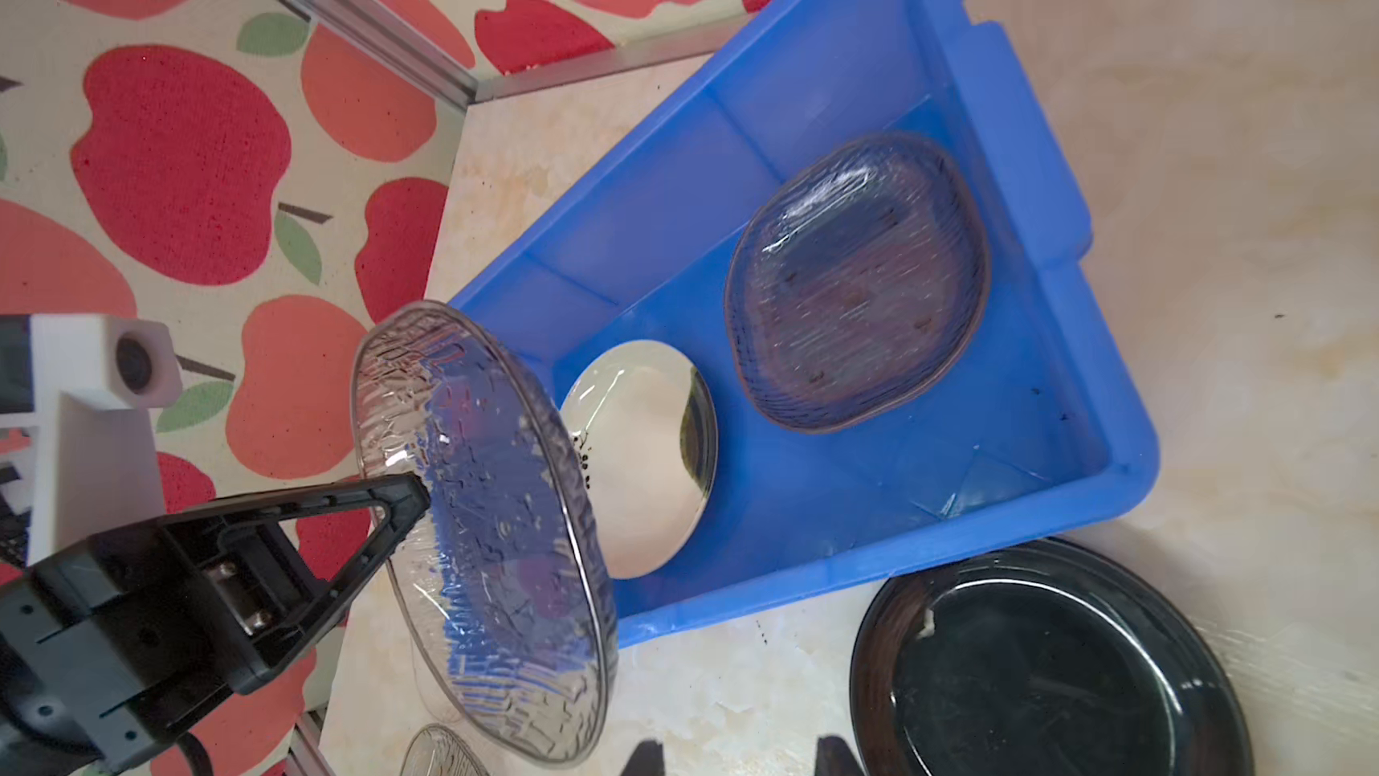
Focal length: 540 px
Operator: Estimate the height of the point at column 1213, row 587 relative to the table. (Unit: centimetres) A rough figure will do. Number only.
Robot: 0
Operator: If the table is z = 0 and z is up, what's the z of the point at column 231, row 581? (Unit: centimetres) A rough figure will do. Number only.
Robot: 22
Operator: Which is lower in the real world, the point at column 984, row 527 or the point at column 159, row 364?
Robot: point at column 984, row 527
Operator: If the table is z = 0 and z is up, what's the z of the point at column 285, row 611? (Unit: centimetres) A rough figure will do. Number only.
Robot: 21
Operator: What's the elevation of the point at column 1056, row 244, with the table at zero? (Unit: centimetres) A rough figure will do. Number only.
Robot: 10
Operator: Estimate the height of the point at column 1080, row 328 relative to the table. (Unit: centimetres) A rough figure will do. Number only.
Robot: 10
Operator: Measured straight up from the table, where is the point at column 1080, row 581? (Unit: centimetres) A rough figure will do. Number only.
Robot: 2
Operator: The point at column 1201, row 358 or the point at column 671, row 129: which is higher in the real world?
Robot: point at column 671, row 129
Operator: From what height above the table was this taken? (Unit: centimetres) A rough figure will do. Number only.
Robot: 29
